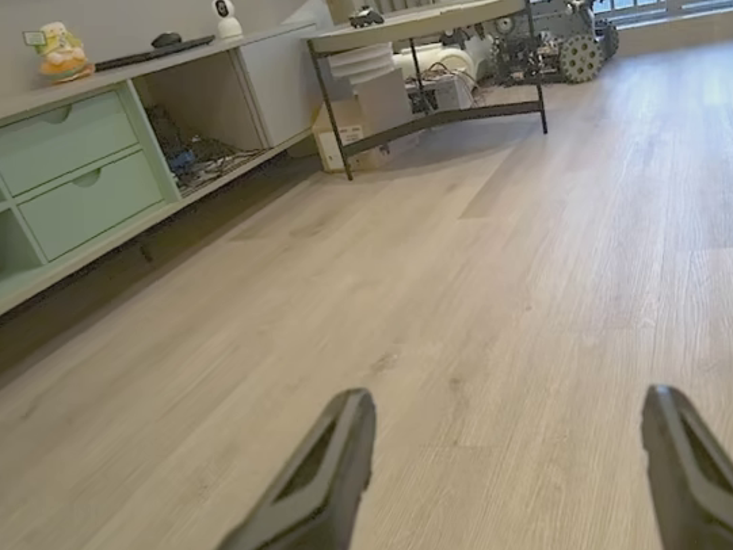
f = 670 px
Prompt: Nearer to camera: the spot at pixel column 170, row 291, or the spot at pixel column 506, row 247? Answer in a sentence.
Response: From the camera's viewpoint, the closer of the spot at pixel column 170, row 291 and the spot at pixel column 506, row 247 is the spot at pixel column 506, row 247.

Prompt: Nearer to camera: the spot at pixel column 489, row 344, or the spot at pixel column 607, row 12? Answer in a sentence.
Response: From the camera's viewpoint, the closer of the spot at pixel column 489, row 344 and the spot at pixel column 607, row 12 is the spot at pixel column 489, row 344.

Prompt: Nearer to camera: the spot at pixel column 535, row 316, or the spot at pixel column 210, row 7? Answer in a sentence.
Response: From the camera's viewpoint, the closer of the spot at pixel column 535, row 316 and the spot at pixel column 210, row 7 is the spot at pixel column 535, row 316.

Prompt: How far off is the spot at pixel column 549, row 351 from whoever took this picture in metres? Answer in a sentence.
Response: From the lens, the spot at pixel column 549, row 351 is about 1.07 m away.

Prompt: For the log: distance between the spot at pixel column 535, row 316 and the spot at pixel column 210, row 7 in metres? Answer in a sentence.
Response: The distance separating the spot at pixel column 535, row 316 and the spot at pixel column 210, row 7 is roughly 2.03 m.

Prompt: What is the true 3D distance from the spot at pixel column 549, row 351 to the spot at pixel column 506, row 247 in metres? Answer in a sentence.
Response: Measured point to point, the spot at pixel column 549, row 351 and the spot at pixel column 506, row 247 are 0.48 m apart.

